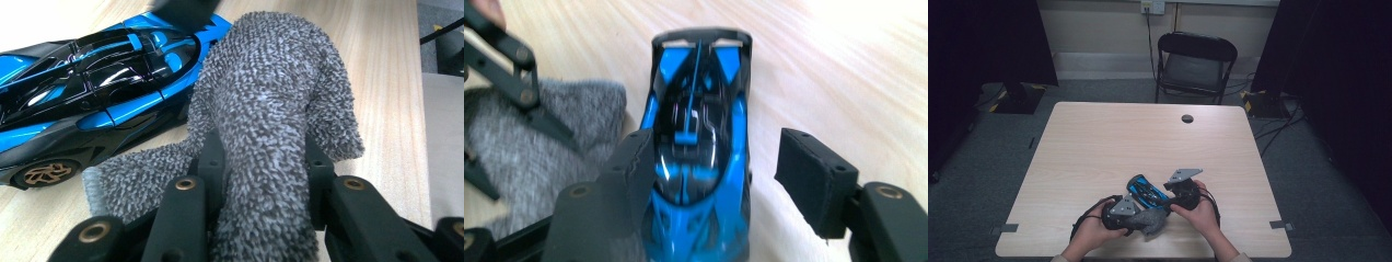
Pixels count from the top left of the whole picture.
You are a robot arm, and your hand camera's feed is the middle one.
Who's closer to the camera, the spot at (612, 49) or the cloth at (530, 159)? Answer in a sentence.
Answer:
The nearer one is the cloth at (530, 159).
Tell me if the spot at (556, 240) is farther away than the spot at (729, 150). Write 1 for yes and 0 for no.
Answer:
0
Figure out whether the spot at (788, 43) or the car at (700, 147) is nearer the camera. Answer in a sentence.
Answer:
It looks like the car at (700, 147) is nearer.
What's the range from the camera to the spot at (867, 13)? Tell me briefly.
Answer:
20.4 centimeters from the camera.
